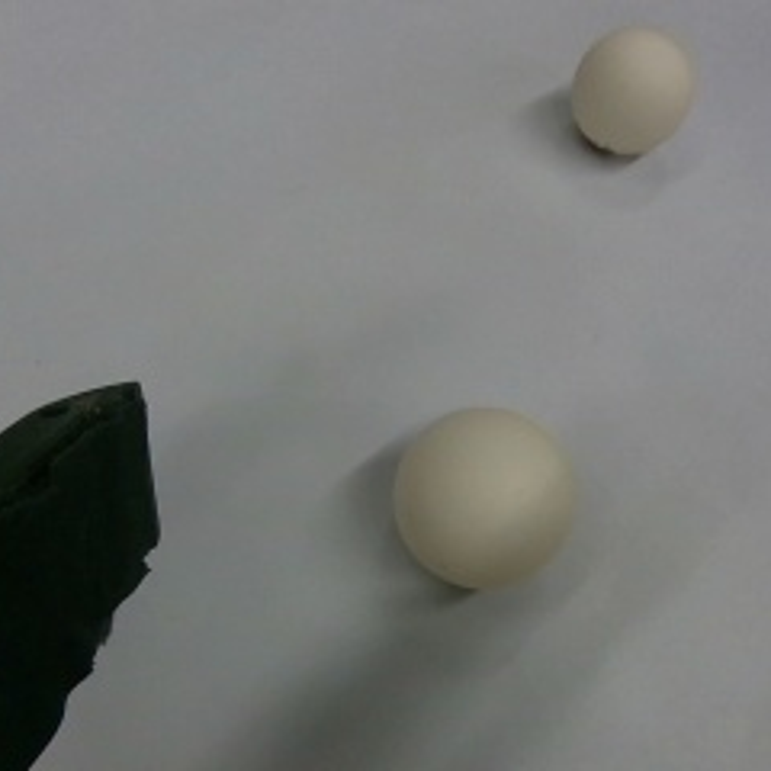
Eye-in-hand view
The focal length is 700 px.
I'm about to grab the egg near [483, 489]. How wide is it?
Answer: 38mm
Give me the range from the camera to the egg near [483, 489].
Answer: 141mm
